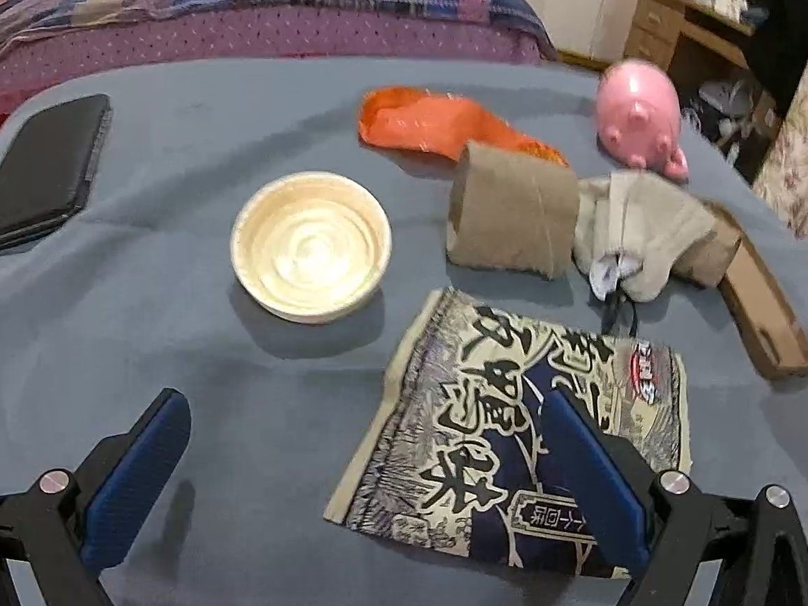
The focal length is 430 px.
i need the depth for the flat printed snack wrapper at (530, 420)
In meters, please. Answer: 0.119 meters
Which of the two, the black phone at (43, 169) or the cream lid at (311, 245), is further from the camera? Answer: the black phone
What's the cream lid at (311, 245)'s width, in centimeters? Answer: 6.2 centimeters
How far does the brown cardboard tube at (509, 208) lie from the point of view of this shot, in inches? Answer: 6.9 inches
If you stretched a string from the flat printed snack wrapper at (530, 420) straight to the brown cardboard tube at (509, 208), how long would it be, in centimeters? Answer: 9.2 centimeters
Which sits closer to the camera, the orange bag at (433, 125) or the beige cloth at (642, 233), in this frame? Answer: the beige cloth
